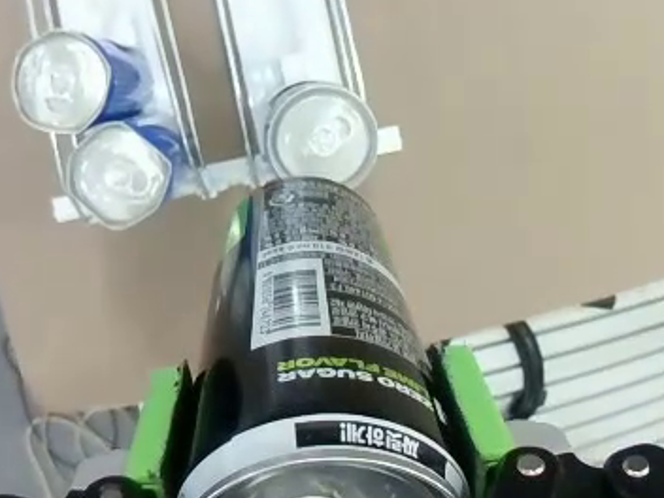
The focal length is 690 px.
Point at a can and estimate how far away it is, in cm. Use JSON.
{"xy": [74, 80], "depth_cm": 32.7}
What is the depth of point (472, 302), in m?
0.498
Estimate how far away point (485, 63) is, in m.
0.475
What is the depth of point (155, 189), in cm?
33.4
